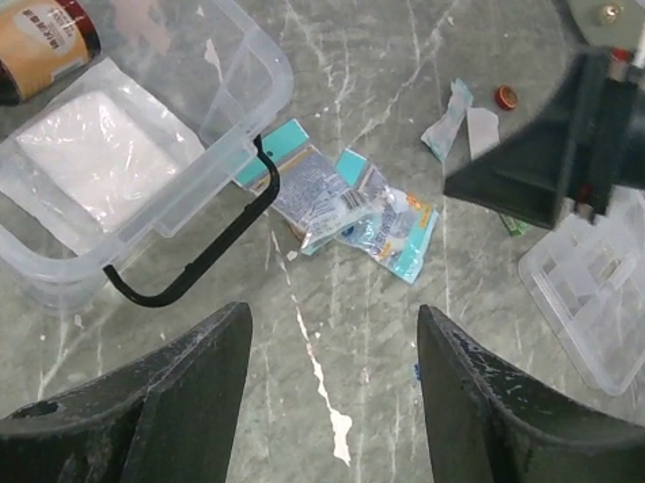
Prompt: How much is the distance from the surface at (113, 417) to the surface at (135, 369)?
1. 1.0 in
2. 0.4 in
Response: 1

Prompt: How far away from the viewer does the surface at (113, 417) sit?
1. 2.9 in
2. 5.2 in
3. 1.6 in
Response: 1

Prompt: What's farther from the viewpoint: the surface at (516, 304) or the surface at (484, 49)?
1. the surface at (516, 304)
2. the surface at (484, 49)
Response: 2

